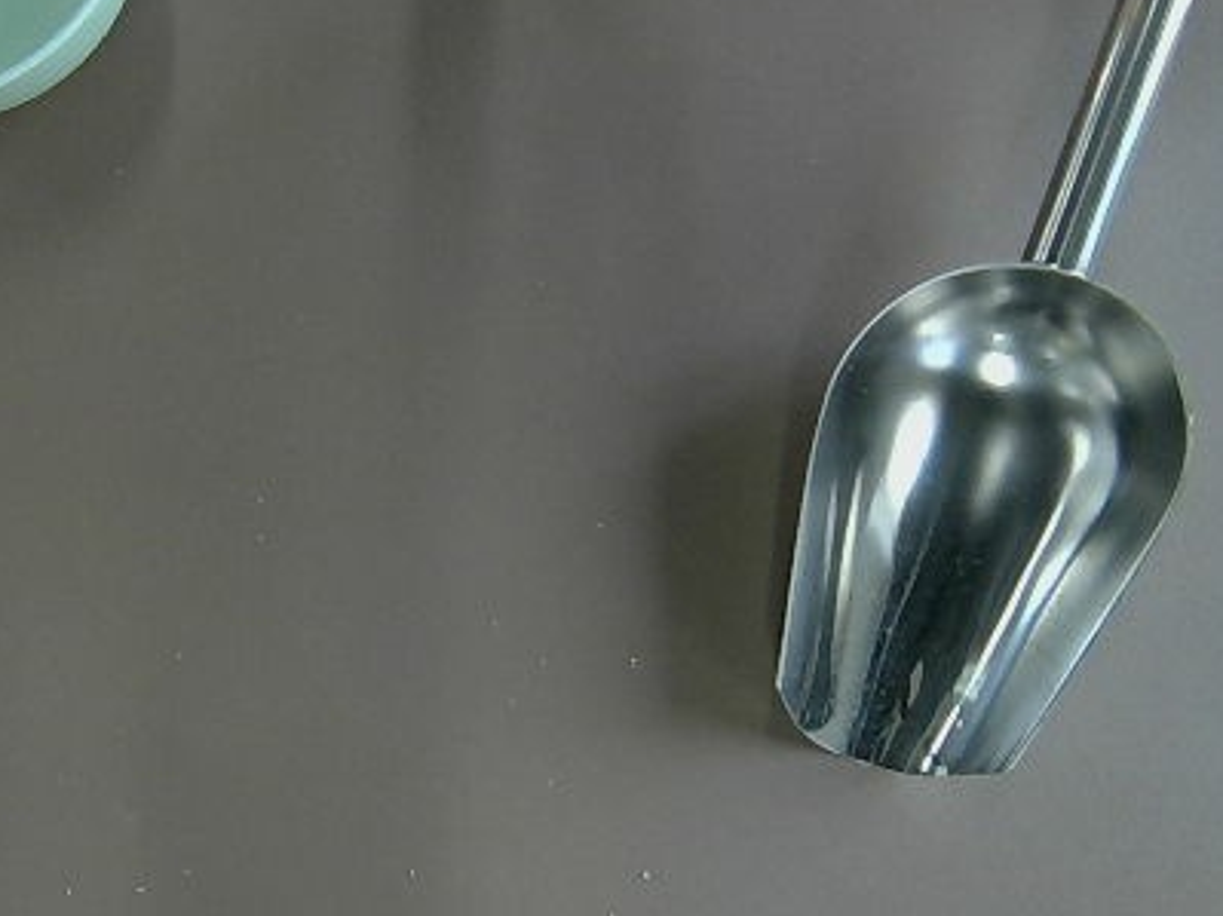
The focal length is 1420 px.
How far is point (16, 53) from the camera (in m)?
0.45
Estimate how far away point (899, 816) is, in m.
0.42
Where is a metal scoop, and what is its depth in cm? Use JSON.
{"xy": [1000, 436], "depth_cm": 40.4}
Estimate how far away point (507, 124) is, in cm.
44.5
